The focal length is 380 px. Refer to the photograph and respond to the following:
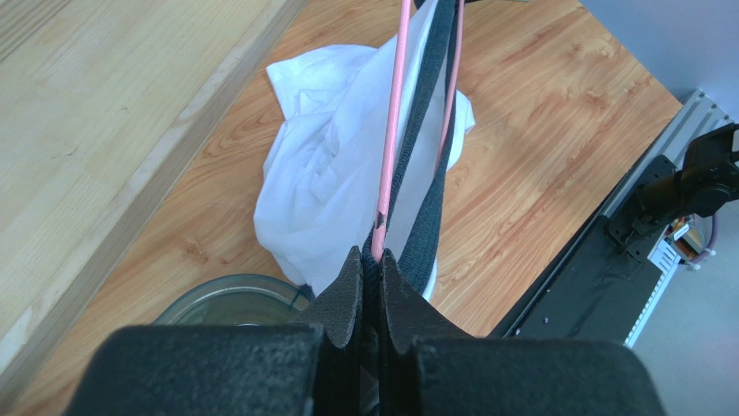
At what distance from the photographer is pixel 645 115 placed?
0.638 meters

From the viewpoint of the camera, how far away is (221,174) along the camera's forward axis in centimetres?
42.8

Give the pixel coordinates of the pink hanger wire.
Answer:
[394,112]

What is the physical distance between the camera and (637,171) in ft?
1.926

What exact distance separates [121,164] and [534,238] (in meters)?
0.505

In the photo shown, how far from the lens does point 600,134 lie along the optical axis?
1.957 ft

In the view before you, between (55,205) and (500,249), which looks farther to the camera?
(500,249)

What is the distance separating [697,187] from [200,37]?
0.649 m

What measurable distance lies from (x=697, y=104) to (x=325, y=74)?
689 millimetres

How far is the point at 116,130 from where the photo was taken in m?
0.409

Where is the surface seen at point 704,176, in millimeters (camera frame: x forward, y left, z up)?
(447, -397, 42)

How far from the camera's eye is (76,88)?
41.3 centimetres

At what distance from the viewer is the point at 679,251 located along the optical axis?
553mm

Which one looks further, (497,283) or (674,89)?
(674,89)

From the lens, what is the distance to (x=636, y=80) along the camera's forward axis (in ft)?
2.177

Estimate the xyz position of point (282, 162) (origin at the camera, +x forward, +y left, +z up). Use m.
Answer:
(0.402, 0.099, 0.053)

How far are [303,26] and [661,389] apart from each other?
0.674 m

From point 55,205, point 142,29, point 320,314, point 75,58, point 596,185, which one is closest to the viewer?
point 320,314
